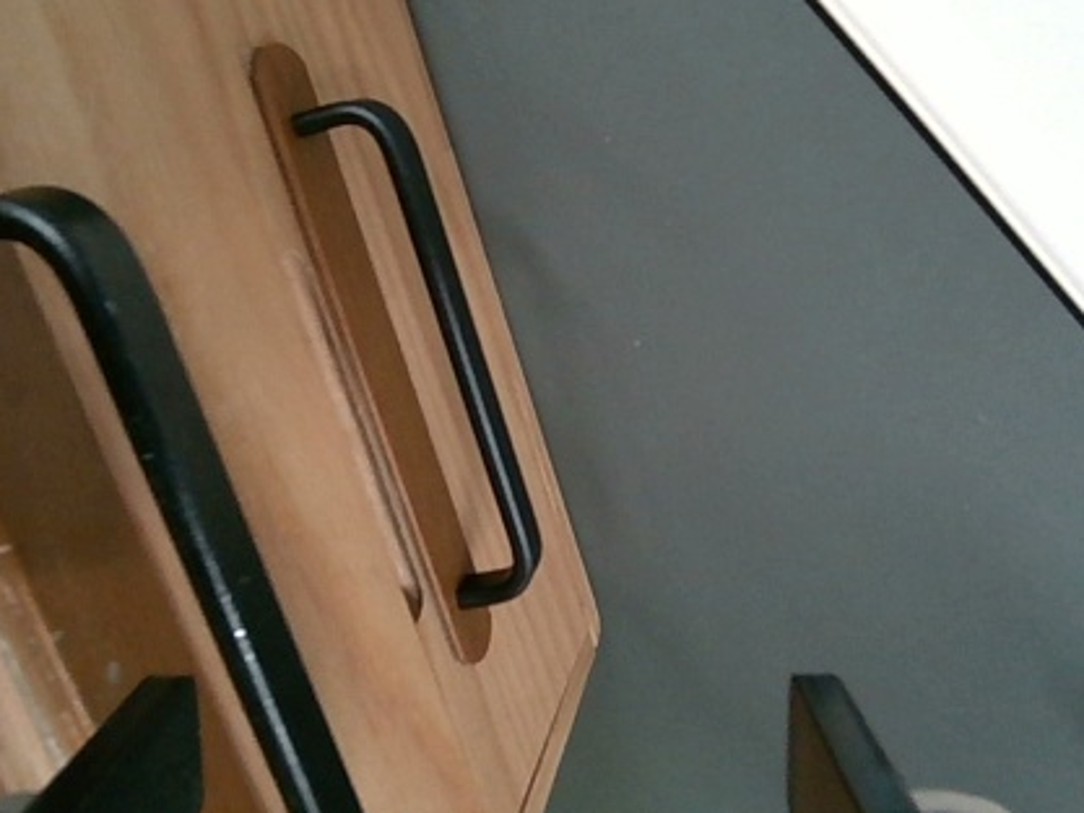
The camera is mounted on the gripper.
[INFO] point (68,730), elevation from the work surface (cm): 29.5
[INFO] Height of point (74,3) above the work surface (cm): 21.2
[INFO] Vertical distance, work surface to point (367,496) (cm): 16.7
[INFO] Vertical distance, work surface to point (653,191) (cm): 0.0
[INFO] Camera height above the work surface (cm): 40.9
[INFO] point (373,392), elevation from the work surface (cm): 14.3
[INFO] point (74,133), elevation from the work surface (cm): 22.8
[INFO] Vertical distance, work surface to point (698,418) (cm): 0.0
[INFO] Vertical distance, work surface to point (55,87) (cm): 22.9
